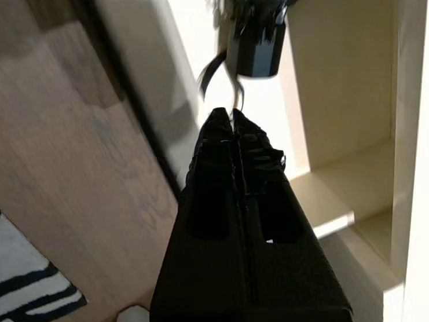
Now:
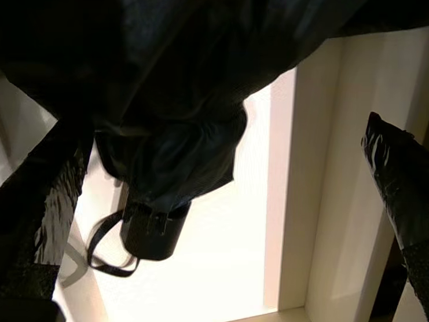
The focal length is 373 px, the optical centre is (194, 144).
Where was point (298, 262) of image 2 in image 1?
[317, 111]
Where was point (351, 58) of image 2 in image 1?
out of view
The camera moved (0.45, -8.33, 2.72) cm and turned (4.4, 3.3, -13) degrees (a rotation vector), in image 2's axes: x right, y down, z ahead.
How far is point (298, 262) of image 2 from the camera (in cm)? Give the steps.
Same point in image 1: (317, 111)
Lens distortion: small
Without the rotation = (317, 111) rotated by (-4.4, -3.3, 13) degrees = (295, 165)
Disparity in y = 165 − 262 = -97 px
Pixels from centre = 165 − 144 = 21 px
Depth = (focal length × move down − pixels from centre × move ahead) ÷ disparity = (373 × (-8.33) − 21 × 2.72) ÷ (-97) = (-3107.09 − 57.12) ÷ (-97) = -3164.21 ÷ (-97) = 32.6 cm
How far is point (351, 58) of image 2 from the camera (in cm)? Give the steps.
Same point in image 1: out of view, so can't triangulate
Depth by eye ≈ 21.8 cm
